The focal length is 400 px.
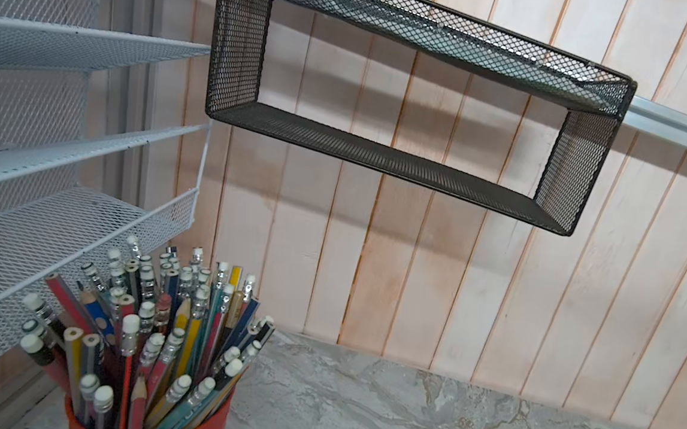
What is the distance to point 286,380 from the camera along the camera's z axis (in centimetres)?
45.5

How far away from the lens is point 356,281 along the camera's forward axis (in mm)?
530

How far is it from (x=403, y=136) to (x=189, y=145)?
9.88 inches

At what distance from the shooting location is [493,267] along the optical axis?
1.632 ft

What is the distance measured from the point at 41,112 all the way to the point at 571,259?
1.872ft

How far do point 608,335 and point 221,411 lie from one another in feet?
1.620

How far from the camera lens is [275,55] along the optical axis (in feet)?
1.549

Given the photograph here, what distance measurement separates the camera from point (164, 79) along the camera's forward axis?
491 mm

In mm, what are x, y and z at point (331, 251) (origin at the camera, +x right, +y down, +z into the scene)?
(-11, 46, 525)

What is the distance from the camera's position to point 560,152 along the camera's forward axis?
1.236ft

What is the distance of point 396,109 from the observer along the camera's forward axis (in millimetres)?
468

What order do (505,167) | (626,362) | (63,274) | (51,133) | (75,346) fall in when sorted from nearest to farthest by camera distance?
(75,346) → (63,274) → (51,133) → (505,167) → (626,362)

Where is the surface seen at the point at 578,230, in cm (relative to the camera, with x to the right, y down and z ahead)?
(29.9, 2.0, 46.9)

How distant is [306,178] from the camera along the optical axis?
50.4 cm

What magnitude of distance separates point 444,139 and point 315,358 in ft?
0.953

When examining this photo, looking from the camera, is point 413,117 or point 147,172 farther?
point 147,172

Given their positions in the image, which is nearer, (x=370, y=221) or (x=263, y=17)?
(x=263, y=17)

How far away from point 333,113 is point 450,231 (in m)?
0.195

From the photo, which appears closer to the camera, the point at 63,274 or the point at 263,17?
the point at 63,274

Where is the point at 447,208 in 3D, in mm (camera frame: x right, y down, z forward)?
(131, -6, 488)

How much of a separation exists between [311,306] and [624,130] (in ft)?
1.450

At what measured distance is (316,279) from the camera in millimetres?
537

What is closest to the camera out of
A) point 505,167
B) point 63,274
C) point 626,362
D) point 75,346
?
point 75,346
